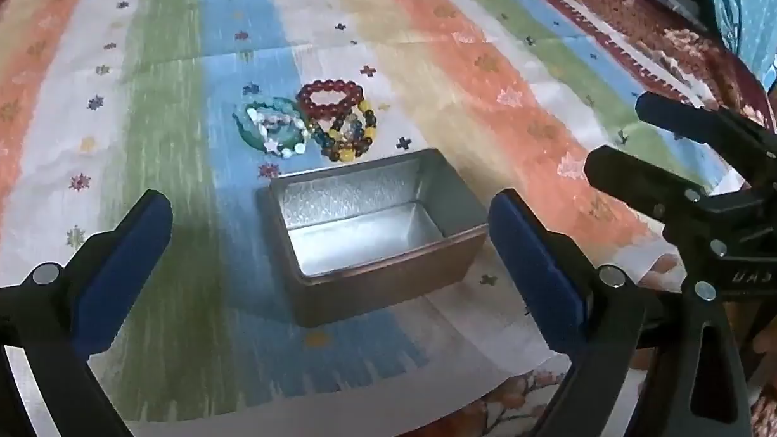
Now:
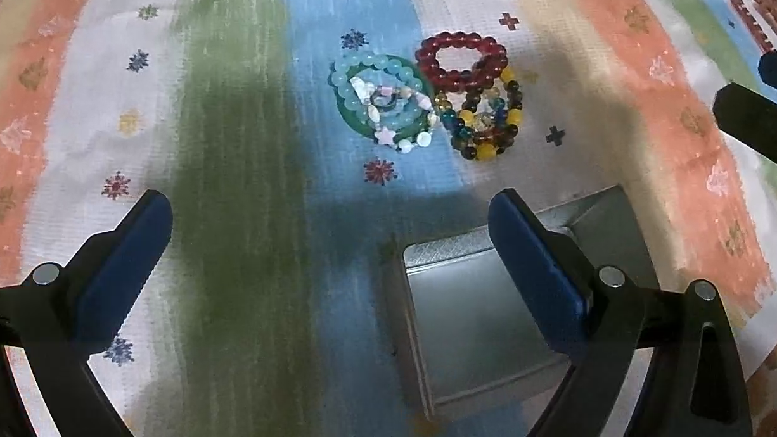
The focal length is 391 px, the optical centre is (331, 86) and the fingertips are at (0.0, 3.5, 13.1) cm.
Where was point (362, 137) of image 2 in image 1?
[255, 149]
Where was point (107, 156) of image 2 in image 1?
[71, 166]
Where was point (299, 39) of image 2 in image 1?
[212, 89]
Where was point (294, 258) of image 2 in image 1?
[208, 228]
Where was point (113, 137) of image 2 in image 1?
[76, 153]
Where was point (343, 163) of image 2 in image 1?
[242, 166]
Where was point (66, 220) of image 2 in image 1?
[38, 209]
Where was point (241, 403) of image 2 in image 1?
[167, 333]
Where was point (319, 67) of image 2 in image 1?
[226, 106]
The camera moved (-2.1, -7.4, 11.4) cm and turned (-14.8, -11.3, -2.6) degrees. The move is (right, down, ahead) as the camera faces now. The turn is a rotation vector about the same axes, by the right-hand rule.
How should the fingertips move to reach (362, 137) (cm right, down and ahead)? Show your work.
Same point in image 1: (255, 149)
Lens distortion: small
With the camera's turn undone = (255, 149) rotated by (14.8, 11.3, 2.6) degrees = (333, 45)
Disparity in y = 45 - 137 = -92 px
Pixels from centre = 45 - 86 = -41 px
Depth = (focal length · move down - pixels from centre · move ahead) / disparity = (391 · (-7.4) - (-41) · 11.4) / (-92) = (-2893.4 - (-467.4)) / (-92) = -2426 / (-92) = 26.4 cm
Right of the camera = (x - centre x) · depth / focal length = (362 - 331) · 26.4 / 391 = 2.1 cm
Down from the camera = (y - centre y) · depth / focal length = (137 - 86) · 26.4 / 391 = 3.4 cm
From the fingertips = (right, down, depth) - fingertips = (2.1, 3.4, 26.4) - (0.0, 3.5, 13.1) = (2.1, -0.1, 13.3) cm
Between the fingers? no
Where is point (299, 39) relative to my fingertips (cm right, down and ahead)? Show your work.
Same point in image 1: (212, 89)
Lens distortion: small
With the camera's turn undone = (212, 89) rotated by (14.8, 11.3, 2.6) degrees = (293, -16)
Disparity in y = -16 - 39 = -55 px
Pixels from centre = -16 - 86 = -102 px
Depth = (focal length · move down - pixels from centre · move ahead) / disparity = (391 · (-7.4) - (-102) · 11.4) / (-55) = (-2893.4 - (-1162.8)) / (-55) = -1730.6 / (-55) = 31.5 cm
Right of the camera = (x - centre x) · depth / focal length = (299 - 331) · 31.5 / 391 = -2.6 cm
Down from the camera = (y - centre y) · depth / focal length = (39 - 86) · 31.5 / 391 = -3.8 cm
From the fingertips = (right, down, depth) - fingertips = (-2.6, -3.8, 31.5) - (0.0, 3.5, 13.1) = (-2.6, -7.3, 18.4) cm
Between the fingers? no
